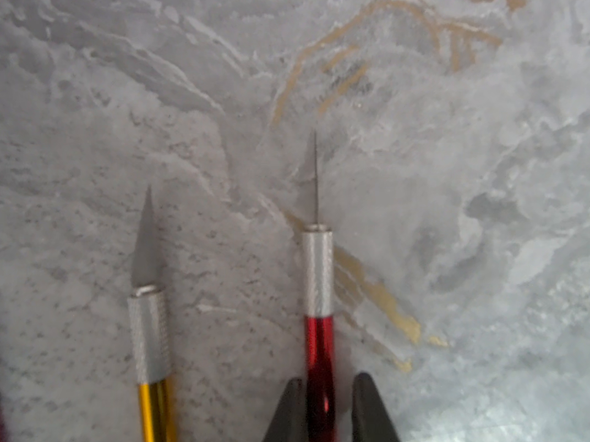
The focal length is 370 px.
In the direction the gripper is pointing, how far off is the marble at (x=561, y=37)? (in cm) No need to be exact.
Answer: ~5 cm
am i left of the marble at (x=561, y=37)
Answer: Yes
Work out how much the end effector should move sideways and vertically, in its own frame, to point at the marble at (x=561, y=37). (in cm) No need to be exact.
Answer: Right: 6 cm, up: 8 cm
